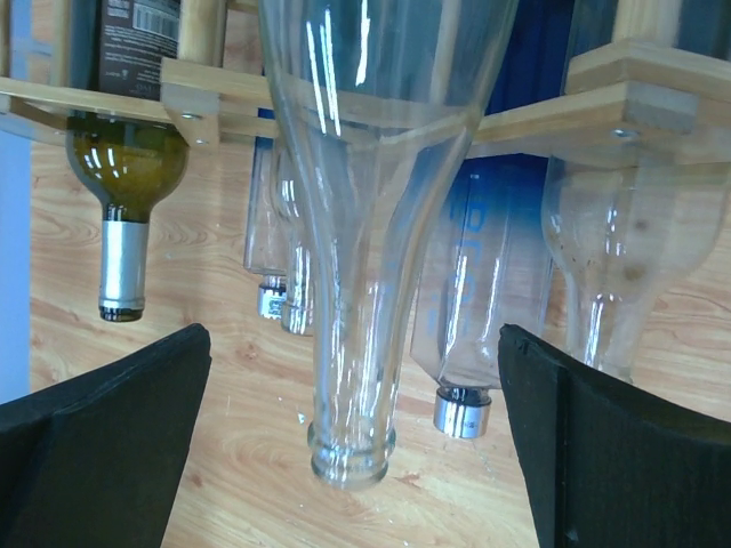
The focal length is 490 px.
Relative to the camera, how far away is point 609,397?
0.286ft

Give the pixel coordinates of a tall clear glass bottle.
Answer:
[385,170]

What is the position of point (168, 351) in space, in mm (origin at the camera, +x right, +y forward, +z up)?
(-48, 120, -19)

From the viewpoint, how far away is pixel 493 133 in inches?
6.13

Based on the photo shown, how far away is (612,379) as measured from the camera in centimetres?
9.6

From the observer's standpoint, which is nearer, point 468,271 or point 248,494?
point 468,271

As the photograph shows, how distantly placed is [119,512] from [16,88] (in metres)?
0.248

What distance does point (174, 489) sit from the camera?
0.123m

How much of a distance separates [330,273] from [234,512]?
0.449 metres

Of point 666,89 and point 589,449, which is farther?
point 666,89

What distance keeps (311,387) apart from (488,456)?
168mm

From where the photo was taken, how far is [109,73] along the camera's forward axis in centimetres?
28.6

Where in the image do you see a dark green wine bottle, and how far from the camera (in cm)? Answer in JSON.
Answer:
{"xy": [127, 170], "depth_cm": 30.9}

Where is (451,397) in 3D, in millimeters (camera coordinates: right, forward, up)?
(53, 299, -75)

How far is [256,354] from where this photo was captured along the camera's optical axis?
19.10 inches

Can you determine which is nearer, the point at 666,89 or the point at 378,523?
the point at 666,89

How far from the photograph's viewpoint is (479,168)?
0.989 ft

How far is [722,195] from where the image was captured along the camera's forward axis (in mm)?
182

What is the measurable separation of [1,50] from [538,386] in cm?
30.3
